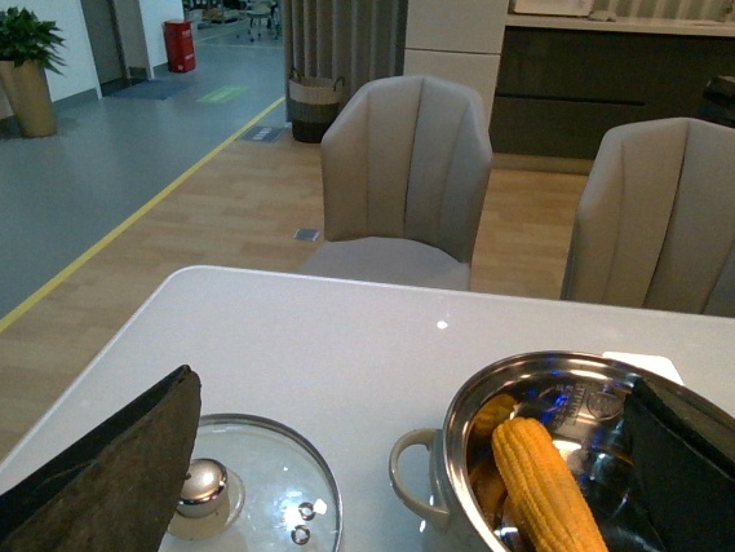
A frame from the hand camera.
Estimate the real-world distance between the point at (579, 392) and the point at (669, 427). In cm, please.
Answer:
approx. 38.2 centimetres
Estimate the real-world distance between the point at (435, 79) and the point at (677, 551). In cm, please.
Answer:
approx. 145.5 centimetres
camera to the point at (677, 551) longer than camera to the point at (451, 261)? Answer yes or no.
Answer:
no
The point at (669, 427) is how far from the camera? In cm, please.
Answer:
approx. 8.7 centimetres
